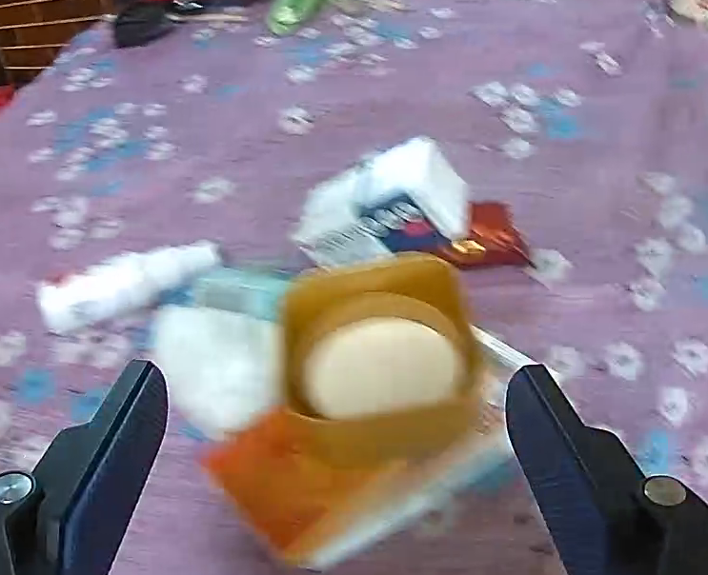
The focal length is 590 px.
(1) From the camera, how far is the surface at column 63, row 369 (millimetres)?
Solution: 275 millimetres
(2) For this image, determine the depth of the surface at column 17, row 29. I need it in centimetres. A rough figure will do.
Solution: 101 centimetres
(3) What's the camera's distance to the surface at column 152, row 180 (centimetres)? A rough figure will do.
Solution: 38 centimetres
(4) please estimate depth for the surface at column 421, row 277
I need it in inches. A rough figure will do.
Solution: 8 inches
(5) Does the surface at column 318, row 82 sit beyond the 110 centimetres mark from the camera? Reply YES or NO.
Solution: NO
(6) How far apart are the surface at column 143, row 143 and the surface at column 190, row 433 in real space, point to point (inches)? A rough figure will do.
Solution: 10 inches
